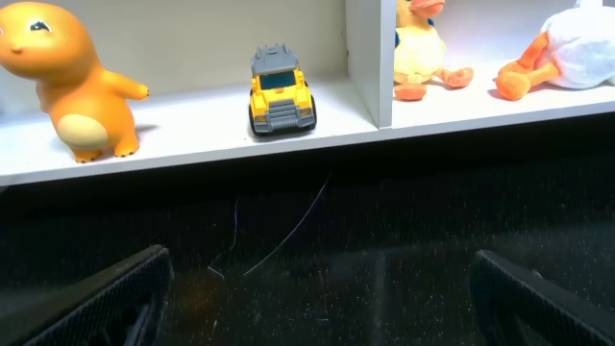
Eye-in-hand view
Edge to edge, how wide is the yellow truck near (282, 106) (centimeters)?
5.3 centimeters
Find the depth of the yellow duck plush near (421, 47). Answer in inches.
12.8 inches
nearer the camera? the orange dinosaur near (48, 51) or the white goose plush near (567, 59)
the orange dinosaur
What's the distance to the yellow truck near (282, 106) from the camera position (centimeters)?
27.8 centimeters
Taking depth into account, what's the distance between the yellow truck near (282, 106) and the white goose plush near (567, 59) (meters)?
0.267 meters
